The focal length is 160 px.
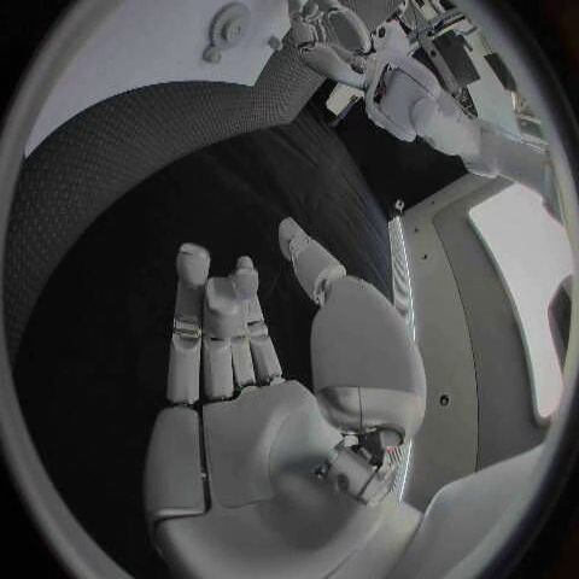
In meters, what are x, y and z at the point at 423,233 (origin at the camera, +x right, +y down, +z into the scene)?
(2.003, -0.647, 1.787)

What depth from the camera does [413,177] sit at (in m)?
1.921

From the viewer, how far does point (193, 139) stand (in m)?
0.250

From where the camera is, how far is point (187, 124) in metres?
0.206

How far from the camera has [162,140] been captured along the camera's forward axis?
0.182 meters

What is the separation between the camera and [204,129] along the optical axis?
25.5 cm

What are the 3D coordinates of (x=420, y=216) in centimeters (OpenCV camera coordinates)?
(213.7, -92.2, 194.5)

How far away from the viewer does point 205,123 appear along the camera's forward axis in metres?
0.244

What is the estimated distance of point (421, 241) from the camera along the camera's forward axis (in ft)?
5.817

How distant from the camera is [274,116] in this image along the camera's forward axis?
0.450m

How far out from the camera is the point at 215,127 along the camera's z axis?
27.7 centimetres

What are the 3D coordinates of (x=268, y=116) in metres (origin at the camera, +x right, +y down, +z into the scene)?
(-0.055, -0.460, 0.423)
